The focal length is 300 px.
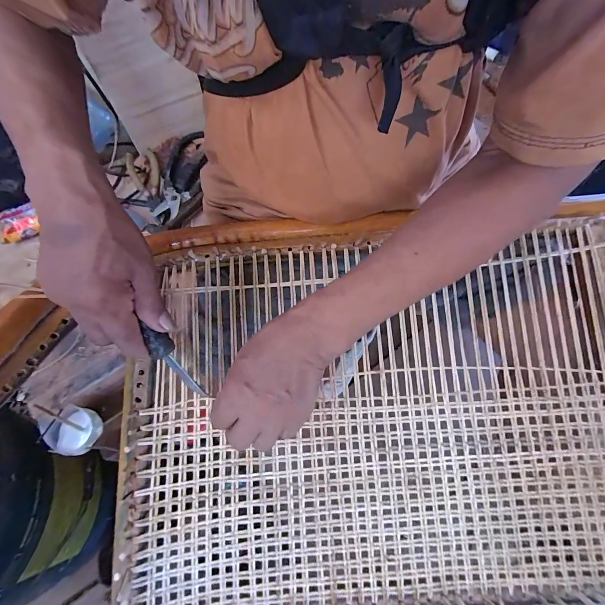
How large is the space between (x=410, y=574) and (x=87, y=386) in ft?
1.352

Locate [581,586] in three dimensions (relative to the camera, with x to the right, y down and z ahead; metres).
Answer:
(0.265, 0.269, 0.283)

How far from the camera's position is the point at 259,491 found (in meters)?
0.287

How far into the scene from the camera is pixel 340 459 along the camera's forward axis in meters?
0.296

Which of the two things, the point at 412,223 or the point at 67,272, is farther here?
the point at 412,223

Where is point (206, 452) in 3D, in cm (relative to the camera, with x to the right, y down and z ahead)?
(-9.3, 14.5, 28.8)

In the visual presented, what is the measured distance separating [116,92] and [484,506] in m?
0.761

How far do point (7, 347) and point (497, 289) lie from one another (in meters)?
0.461

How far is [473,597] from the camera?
282 mm

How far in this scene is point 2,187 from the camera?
0.468 meters

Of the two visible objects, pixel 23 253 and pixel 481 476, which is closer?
pixel 481 476

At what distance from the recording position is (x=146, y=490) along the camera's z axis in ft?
0.897

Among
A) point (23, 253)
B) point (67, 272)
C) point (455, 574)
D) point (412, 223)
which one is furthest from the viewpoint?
point (23, 253)

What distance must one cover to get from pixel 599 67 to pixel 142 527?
1.533 feet

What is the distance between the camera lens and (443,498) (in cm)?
29.3

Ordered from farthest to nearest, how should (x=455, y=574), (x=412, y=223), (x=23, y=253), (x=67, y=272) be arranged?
(x=23, y=253)
(x=455, y=574)
(x=412, y=223)
(x=67, y=272)

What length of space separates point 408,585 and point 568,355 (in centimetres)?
28.0

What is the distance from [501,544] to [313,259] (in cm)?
33.7

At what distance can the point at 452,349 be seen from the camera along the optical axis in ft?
1.039

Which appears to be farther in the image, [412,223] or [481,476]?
[481,476]

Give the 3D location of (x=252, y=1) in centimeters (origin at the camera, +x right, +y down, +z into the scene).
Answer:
(-3.0, -18.1, 17.9)

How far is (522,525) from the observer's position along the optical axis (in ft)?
0.950

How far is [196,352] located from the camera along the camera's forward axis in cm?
30.7
